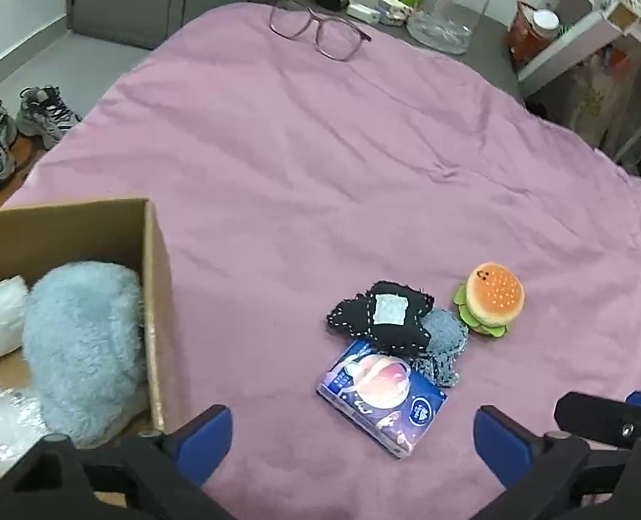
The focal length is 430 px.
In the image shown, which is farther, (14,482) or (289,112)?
(289,112)

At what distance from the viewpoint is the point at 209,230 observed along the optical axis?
1.055 ft

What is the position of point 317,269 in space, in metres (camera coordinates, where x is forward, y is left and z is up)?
(0.323, 0.002, -0.007)

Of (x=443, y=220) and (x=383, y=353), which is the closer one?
(x=383, y=353)

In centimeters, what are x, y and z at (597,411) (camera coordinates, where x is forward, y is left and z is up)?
(14.2, -11.3, -6.0)

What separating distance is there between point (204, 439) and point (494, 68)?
782mm

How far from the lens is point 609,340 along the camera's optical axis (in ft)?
1.117

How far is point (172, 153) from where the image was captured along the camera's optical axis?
35.4 cm

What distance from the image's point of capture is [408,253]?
0.351 meters

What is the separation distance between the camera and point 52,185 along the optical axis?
30.7 centimetres

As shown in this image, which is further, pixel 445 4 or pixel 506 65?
pixel 506 65

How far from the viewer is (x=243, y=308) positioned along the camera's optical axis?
0.294m

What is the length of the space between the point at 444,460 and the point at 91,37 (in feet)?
5.232

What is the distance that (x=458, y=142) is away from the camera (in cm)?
45.1

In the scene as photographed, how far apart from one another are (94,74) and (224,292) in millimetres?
1191

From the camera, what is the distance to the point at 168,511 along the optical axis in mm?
63

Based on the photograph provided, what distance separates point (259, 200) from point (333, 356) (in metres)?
0.142

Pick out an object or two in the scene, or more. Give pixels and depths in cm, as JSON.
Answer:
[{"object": "fluffy pale-blue plush cushion", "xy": [81, 345], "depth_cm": 17.7}, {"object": "planet", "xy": [385, 394], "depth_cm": 25.7}, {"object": "open brown cardboard box", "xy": [150, 293], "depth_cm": 18.5}, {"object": "small white soft pack", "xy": [3, 316], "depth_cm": 20.6}]
